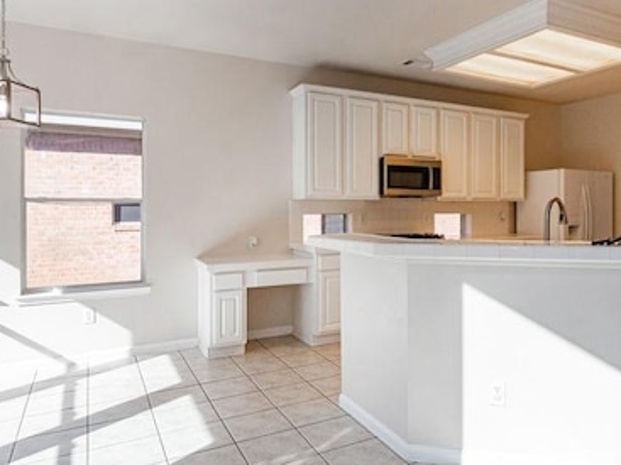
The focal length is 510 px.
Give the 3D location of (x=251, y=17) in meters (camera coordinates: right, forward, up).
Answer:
(-0.43, 3.92, 1.63)

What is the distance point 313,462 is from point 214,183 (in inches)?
114

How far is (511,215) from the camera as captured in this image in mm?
6382

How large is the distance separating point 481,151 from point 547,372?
152 inches

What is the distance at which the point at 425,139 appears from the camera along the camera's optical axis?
538cm

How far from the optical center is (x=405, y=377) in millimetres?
2627

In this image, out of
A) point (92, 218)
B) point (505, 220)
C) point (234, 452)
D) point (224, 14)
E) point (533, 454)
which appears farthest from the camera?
point (505, 220)

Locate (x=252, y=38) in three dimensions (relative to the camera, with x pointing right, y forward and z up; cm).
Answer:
(-47, 439, 165)

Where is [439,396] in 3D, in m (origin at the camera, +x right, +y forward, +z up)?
(0.65, 2.55, -0.82)

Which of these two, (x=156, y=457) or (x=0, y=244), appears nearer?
(x=156, y=457)

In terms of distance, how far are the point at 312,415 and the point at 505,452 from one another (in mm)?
1269

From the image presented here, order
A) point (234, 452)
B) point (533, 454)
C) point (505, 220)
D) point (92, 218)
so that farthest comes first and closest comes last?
point (505, 220), point (92, 218), point (234, 452), point (533, 454)

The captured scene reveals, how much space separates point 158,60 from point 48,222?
1631 millimetres

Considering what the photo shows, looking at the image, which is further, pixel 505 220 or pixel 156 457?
pixel 505 220

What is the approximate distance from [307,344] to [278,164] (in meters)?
1.74

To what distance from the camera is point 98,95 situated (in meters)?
4.56

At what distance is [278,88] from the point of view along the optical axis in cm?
511

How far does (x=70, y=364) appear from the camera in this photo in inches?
182

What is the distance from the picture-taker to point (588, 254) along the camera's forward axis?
2.09m

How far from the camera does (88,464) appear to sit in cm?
291

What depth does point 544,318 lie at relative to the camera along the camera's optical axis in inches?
90.7

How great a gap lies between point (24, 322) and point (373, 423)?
302cm

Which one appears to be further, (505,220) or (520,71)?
(505,220)
